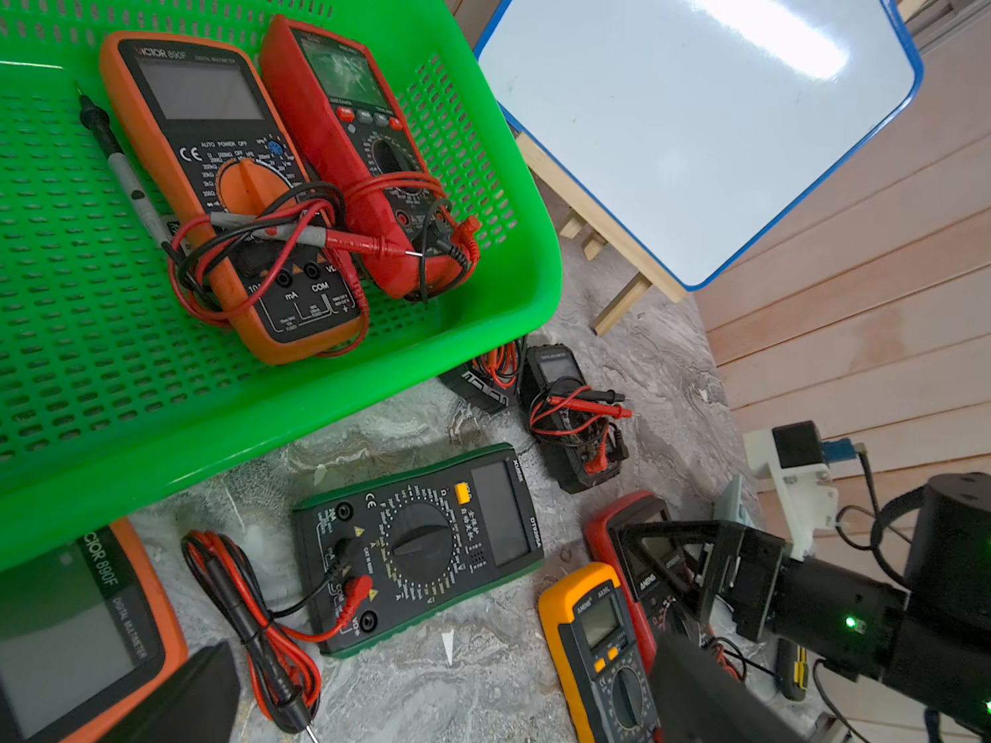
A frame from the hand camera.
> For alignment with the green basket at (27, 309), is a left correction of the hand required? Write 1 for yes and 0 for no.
1
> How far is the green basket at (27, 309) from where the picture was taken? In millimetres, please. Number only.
204
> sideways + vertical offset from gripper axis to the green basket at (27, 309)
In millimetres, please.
left 192; up 33
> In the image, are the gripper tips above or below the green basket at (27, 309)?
below
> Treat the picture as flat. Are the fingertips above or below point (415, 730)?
above
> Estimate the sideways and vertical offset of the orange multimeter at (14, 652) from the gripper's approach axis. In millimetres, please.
left 141; down 45
